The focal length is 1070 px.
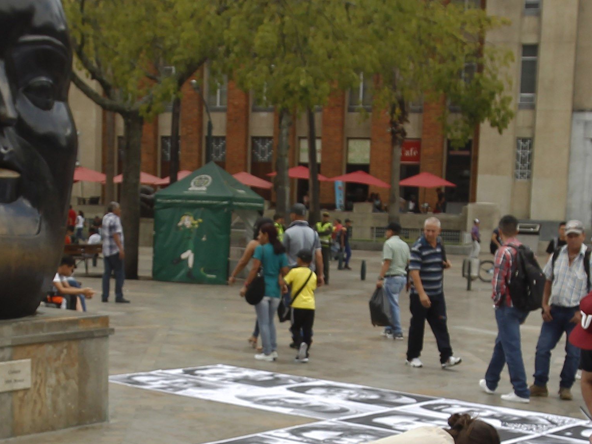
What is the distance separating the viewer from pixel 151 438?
8.41m

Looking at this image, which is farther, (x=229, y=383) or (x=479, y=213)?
(x=479, y=213)

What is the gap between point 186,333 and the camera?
49.6 ft

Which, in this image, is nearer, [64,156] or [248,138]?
[64,156]

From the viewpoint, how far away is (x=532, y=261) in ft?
36.3

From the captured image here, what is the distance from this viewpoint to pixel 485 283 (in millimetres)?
27797

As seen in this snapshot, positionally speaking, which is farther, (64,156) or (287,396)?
(287,396)

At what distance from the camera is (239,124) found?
50390 millimetres

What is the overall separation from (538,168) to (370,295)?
23.9 meters

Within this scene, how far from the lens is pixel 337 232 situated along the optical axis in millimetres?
30305

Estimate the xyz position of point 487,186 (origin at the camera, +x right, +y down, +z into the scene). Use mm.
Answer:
(7519, -1375, 44940)

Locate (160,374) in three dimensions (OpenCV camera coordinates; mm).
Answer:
(-1476, 1664, 11573)

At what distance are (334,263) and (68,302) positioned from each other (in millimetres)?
18776

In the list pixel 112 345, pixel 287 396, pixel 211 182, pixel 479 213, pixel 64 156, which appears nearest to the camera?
pixel 64 156

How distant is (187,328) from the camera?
15680 mm

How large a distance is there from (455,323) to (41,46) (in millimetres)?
11706

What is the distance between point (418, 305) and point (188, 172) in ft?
123

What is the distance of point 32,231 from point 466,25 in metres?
25.5

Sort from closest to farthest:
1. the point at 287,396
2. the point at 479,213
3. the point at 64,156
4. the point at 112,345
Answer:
the point at 64,156, the point at 287,396, the point at 112,345, the point at 479,213

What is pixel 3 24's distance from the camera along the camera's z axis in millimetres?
7616

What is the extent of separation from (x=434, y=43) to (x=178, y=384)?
20607 mm

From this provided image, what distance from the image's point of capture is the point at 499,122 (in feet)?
118

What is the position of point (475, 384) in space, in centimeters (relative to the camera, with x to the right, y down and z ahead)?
(192, 178, 1206)
